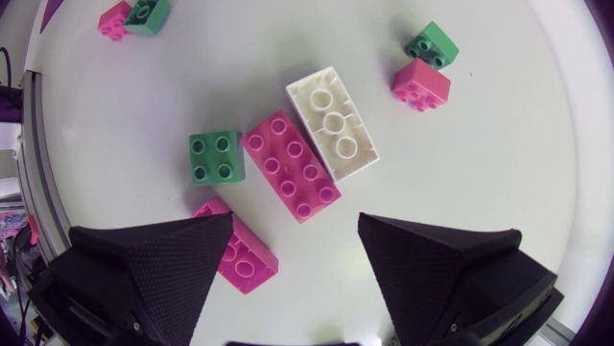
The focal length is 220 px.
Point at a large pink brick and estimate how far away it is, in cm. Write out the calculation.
Position in the image: (282, 155)
Opposite edges: (260, 125), (321, 209)
Size in the image = √((321 − 260)² + (209 − 125)²) = 104 px
Real size ≈ 6.1 cm
Depth = focal length × real size / size in the image = 220 × 6.1 / 104 = 12.9 cm
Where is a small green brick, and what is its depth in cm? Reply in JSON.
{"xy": [216, 152], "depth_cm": 12.5}
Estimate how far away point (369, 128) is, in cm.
14.8
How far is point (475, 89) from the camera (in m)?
0.15
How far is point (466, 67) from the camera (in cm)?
14.9
